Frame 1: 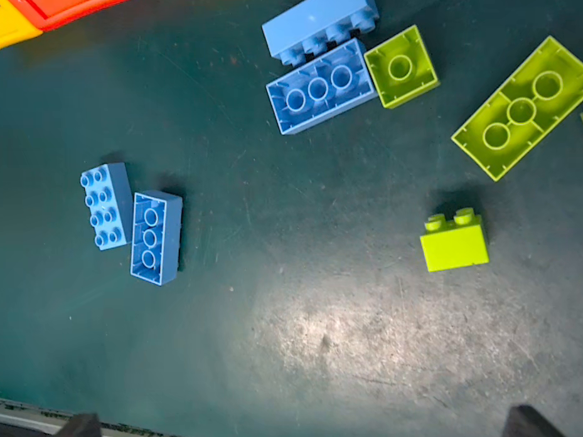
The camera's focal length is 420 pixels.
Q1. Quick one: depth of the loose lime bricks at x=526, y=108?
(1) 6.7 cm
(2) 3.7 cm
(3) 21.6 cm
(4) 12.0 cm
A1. (3) 21.6 cm

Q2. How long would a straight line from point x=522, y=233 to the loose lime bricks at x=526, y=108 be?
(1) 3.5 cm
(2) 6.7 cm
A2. (2) 6.7 cm

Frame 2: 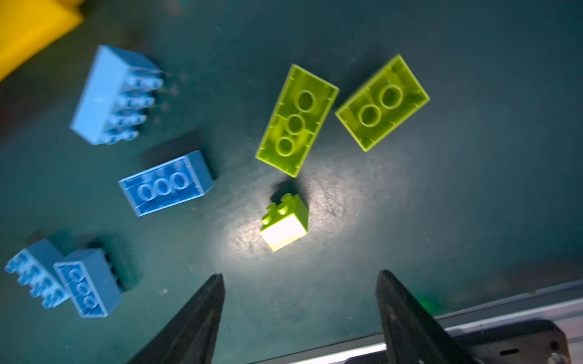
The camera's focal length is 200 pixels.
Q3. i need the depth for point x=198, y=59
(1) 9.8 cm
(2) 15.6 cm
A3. (2) 15.6 cm

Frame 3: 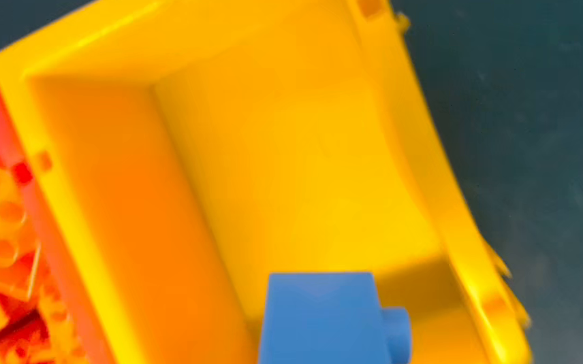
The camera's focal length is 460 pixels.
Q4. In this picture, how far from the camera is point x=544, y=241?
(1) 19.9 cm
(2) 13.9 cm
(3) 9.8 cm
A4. (1) 19.9 cm

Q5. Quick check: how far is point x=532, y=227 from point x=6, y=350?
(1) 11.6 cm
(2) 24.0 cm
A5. (2) 24.0 cm

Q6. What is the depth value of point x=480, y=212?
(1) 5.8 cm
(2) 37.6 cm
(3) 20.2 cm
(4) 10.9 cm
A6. (3) 20.2 cm

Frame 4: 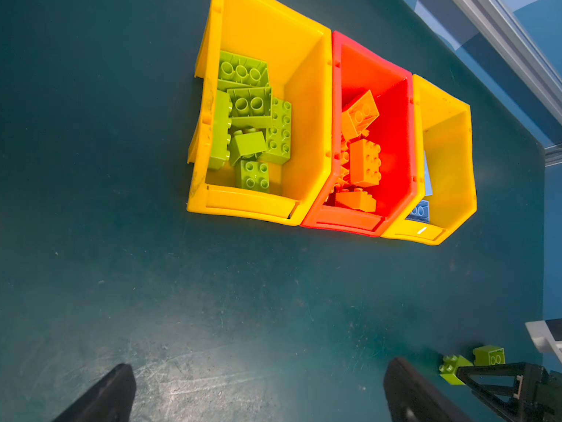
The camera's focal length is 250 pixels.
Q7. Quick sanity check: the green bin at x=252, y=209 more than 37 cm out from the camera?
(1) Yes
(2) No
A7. (2) No

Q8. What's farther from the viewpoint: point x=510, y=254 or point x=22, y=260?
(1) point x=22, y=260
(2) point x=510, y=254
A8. (2) point x=510, y=254

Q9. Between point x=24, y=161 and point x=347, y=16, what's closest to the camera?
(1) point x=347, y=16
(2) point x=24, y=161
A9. (2) point x=24, y=161

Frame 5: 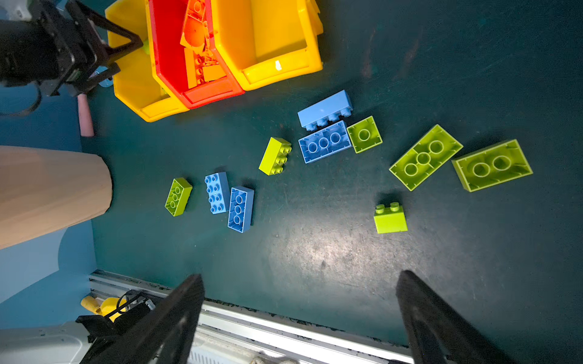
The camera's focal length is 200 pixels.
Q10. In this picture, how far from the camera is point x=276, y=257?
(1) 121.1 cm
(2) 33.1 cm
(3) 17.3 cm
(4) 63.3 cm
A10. (2) 33.1 cm

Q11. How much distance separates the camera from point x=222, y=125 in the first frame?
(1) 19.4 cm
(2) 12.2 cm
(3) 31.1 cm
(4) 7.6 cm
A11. (3) 31.1 cm

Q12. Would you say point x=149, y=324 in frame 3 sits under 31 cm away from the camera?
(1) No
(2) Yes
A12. (2) Yes

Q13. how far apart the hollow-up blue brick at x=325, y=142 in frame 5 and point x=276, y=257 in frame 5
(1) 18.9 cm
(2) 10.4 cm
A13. (1) 18.9 cm

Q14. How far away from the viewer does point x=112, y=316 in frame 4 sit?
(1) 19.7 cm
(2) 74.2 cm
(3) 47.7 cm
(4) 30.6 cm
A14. (1) 19.7 cm

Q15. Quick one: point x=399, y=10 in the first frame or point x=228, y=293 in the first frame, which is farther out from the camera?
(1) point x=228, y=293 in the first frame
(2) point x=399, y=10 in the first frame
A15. (1) point x=228, y=293 in the first frame

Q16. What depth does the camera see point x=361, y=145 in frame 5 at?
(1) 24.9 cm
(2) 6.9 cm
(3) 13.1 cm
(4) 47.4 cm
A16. (1) 24.9 cm

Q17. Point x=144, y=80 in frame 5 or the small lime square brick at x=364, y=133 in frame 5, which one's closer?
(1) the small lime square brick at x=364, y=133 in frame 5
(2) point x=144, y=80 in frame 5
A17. (1) the small lime square brick at x=364, y=133 in frame 5

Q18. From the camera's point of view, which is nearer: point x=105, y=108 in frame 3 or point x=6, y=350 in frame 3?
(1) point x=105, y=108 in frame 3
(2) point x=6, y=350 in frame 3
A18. (1) point x=105, y=108 in frame 3

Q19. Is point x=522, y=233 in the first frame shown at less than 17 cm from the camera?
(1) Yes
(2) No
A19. (2) No

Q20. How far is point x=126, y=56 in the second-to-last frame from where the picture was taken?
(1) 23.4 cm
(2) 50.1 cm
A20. (1) 23.4 cm

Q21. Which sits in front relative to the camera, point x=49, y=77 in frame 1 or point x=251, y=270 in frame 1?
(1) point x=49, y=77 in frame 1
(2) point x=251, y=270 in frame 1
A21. (2) point x=251, y=270 in frame 1

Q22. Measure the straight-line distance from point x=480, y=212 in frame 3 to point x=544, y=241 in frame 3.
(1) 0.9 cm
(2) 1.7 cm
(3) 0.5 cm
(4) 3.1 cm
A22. (4) 3.1 cm

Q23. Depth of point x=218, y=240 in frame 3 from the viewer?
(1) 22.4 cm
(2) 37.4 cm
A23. (1) 22.4 cm

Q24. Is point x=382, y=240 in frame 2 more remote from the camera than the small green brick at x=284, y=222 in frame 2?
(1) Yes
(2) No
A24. (1) Yes

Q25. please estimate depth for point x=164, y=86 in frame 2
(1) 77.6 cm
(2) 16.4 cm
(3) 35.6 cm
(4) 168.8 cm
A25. (2) 16.4 cm

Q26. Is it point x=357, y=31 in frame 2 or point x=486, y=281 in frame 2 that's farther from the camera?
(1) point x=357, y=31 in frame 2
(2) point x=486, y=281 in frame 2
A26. (2) point x=486, y=281 in frame 2

